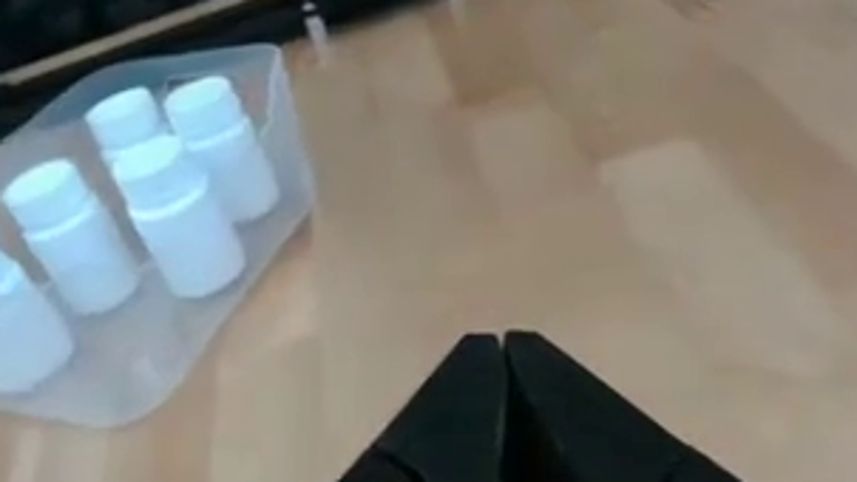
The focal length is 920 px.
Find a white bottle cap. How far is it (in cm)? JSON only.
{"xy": [49, 194], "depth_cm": 42.6}
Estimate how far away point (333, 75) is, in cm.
62.7
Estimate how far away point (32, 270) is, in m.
0.47
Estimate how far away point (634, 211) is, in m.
0.40
